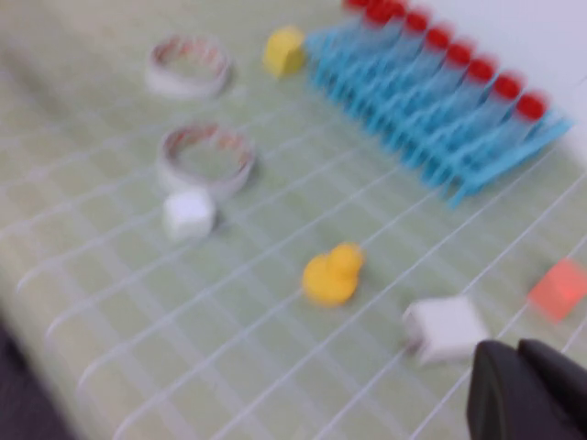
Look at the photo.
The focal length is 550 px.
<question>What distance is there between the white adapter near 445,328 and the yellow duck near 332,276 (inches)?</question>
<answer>Approx. 3.9 in</answer>
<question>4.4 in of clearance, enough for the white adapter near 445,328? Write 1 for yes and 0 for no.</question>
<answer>1</answer>
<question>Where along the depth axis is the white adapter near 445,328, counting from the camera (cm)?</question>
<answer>Approx. 45.1 cm</answer>
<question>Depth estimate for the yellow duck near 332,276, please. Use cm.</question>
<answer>Approx. 46.6 cm</answer>
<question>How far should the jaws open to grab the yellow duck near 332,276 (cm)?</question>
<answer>Approx. 4.7 cm</answer>
